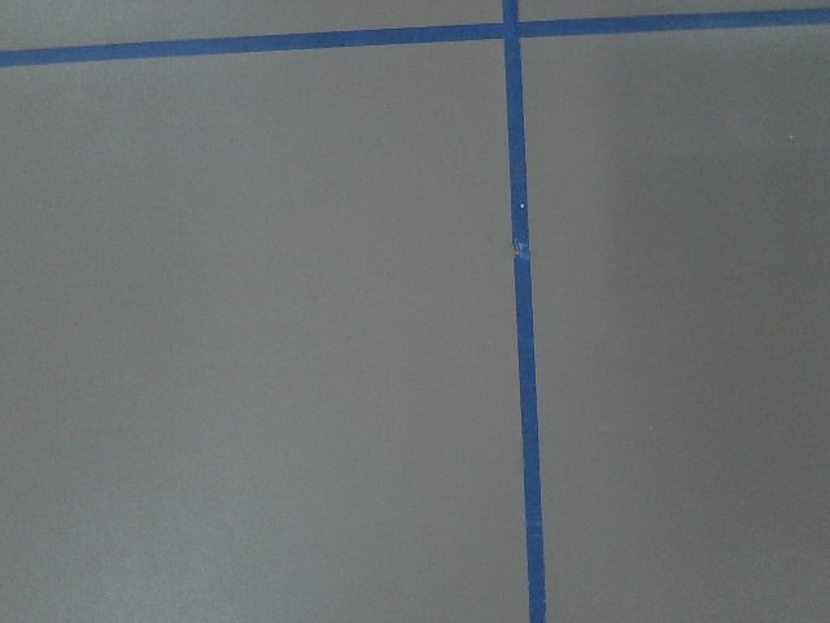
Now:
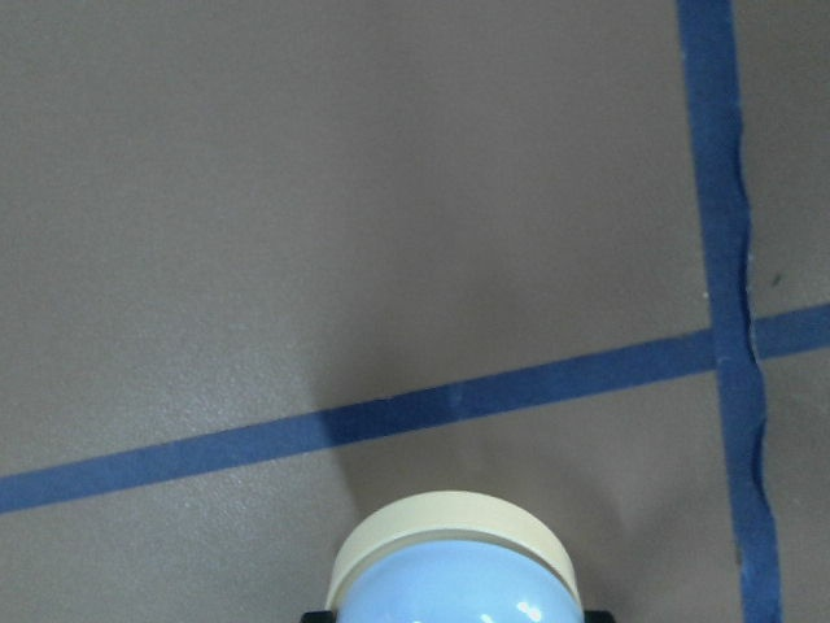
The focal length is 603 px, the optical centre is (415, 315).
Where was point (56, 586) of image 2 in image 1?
out of view
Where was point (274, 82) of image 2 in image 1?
[395, 555]
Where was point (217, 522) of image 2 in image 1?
out of view
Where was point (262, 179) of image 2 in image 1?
[382, 586]
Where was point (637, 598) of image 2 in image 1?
out of view
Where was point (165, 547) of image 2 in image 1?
out of view
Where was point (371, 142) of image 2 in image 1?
[424, 581]
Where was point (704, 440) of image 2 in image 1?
out of view
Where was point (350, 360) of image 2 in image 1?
out of view
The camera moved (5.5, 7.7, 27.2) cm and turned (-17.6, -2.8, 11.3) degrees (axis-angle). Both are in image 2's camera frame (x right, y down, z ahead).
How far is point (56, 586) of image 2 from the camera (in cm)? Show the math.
In image 1: out of view, so can't triangulate
Depth ≈ 17.4 cm
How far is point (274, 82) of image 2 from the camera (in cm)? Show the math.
In image 1: (395, 555)
Lens distortion: small
With the camera's turn undone = (395, 555) rotated by (17.6, 2.8, -11.3) degrees = (452, 356)
Shift in y = 356 - 82 = 274 px
Pixels from centre = 356 - 315 = 41 px
Depth = (focal length * move down - pixels from centre * move ahead) / shift = (603 * 7.7 - 41 * 27.2) / 274 = (4643.1 - 1115.2) / 274 = 3527.9 / 274 = 12.9 cm
